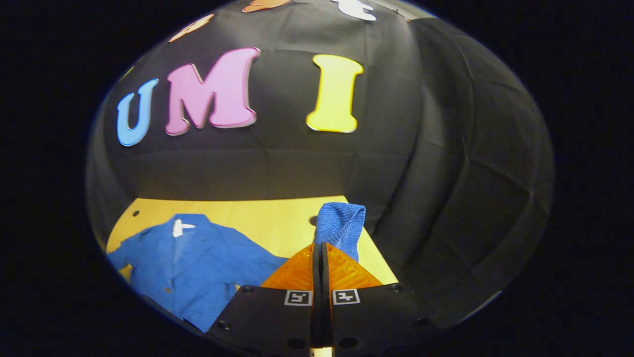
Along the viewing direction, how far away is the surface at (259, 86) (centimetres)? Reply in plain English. As far as I can tell, the surface at (259, 86) is 33.6 centimeters from the camera.
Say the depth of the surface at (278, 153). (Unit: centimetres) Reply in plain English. The surface at (278, 153) appears at a camera distance of 46.0 centimeters.
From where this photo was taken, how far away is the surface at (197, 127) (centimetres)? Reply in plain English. The surface at (197, 127) has a depth from the camera of 35.3 centimeters.
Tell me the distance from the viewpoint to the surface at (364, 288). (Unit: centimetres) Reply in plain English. Seen from the camera, the surface at (364, 288) lies at a depth of 6.3 centimeters.
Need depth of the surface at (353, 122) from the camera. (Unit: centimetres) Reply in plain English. The range from the camera to the surface at (353, 122) is 44.5 centimeters.
